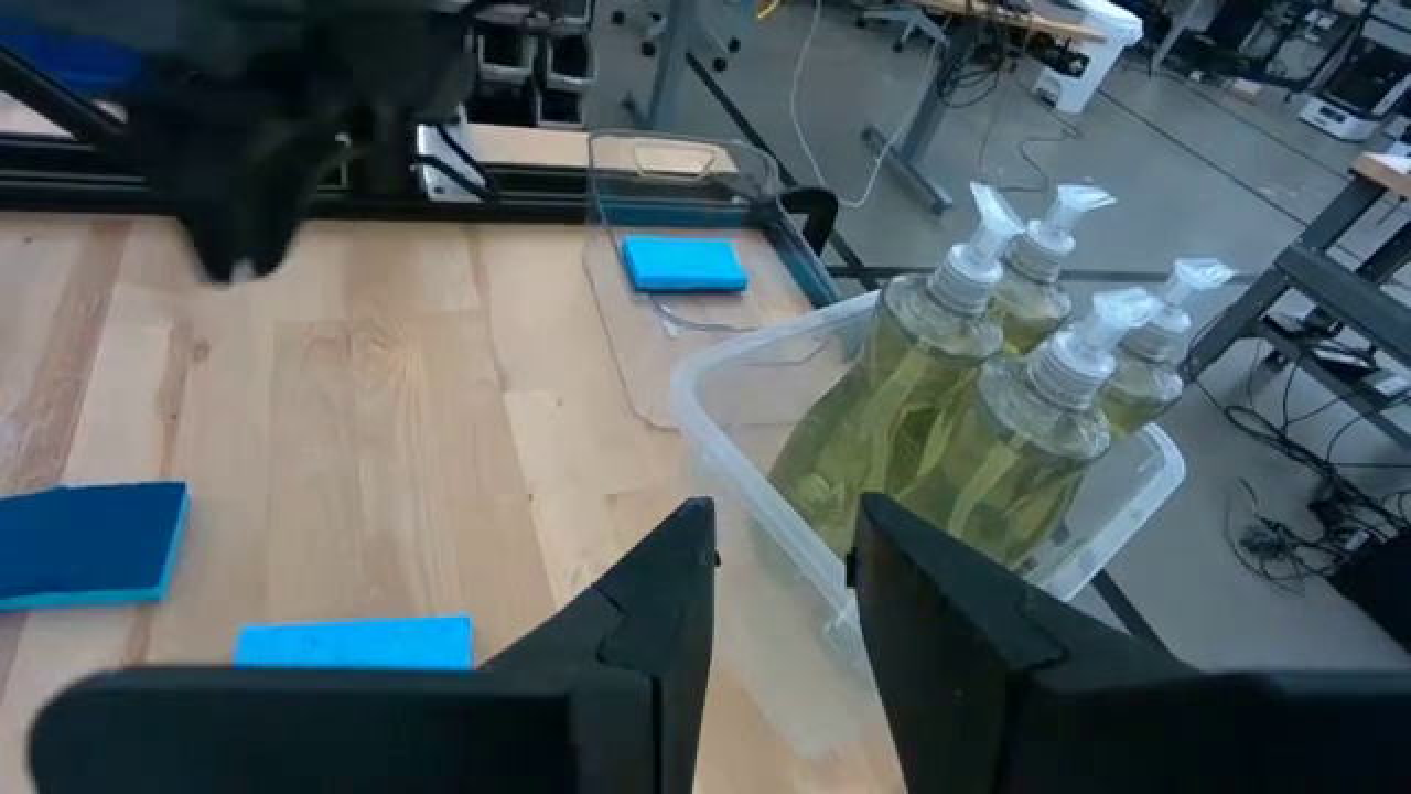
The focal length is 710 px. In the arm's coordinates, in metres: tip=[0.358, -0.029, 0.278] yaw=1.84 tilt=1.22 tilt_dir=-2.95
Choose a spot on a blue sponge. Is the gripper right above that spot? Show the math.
Blue sponge: at (91, 539)
Spot straight below the gripper: below the image
Gap right in the image ≈ -0.264 m
Gap up in the image ≈ 0.141 m
Image right, in the arm's axes = (cos(yaw), sin(yaw)) = (cos(1.84), sin(1.84)) = (-0.266, 0.964)
Image up, in the arm's axes = (-sin(yaw), cos(yaw)) = (-0.964, -0.266)
Move = gap right × image right + gap up × image up = -0.264 × (-0.266, 0.964) + 0.141 × (-0.964, -0.266) = (-0.066, -0.292) m
Goal = tip + move = (0.358, -0.029) + (-0.066, -0.292) = (0.292, -0.321) m
Distance to move = √((-0.066)² + (-0.292)²) = 0.299 m
Lined up (within 0.02 m)? 0.299 ≥ 0.02, so no
